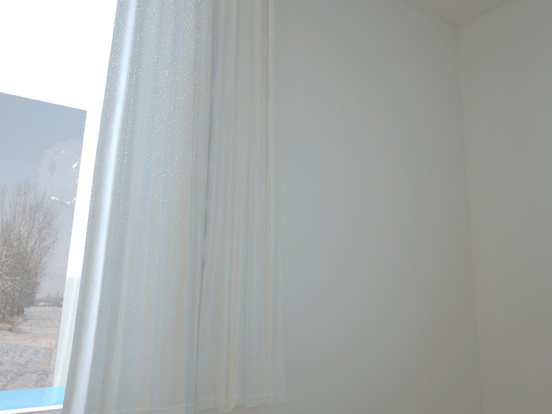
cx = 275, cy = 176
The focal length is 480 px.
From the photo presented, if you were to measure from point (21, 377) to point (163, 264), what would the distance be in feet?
1.80

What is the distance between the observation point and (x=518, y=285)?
2.50 m

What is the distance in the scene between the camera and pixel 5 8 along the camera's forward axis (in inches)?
65.8

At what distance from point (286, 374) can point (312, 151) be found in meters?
0.97

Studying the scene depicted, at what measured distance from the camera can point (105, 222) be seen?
158 centimetres

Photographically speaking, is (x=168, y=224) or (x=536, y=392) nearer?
(x=168, y=224)

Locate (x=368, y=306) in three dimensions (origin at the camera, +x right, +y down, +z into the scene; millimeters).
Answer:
(434, 611, 2239)

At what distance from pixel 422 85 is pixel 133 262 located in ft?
6.45

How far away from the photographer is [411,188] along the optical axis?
2.55 metres

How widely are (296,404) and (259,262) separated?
61 centimetres

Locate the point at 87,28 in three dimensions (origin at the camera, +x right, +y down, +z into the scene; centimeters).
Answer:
(-72, -57, 182)

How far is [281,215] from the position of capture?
77.8 inches

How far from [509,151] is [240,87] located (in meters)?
1.61

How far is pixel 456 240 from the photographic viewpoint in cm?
269

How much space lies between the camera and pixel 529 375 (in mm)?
2387

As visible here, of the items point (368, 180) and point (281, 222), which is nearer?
point (281, 222)

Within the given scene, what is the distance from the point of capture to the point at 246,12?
207 cm

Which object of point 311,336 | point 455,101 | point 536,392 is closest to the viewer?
point 311,336

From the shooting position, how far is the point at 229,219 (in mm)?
1815

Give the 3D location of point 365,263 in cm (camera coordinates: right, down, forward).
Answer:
(43, 41, 228)

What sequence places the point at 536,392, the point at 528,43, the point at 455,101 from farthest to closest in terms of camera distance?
1. the point at 455,101
2. the point at 528,43
3. the point at 536,392

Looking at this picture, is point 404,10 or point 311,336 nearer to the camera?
point 311,336

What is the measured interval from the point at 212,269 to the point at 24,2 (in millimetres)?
1173
